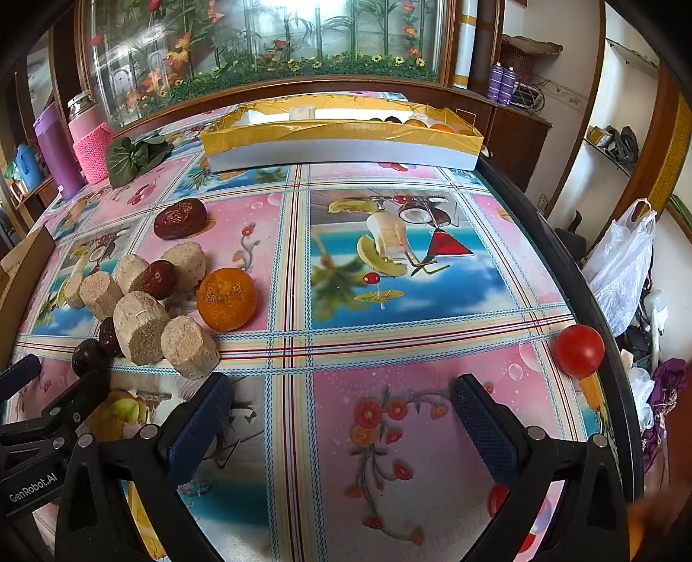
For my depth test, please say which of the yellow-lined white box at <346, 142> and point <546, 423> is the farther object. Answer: The yellow-lined white box at <346, 142>
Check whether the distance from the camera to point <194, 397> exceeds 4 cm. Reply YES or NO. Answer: YES
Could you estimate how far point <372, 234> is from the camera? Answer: 17.4 cm
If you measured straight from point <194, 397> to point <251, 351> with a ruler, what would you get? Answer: 4.4 cm
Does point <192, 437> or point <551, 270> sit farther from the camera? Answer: Point <551, 270>
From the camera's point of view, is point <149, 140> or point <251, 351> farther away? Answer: Point <149, 140>
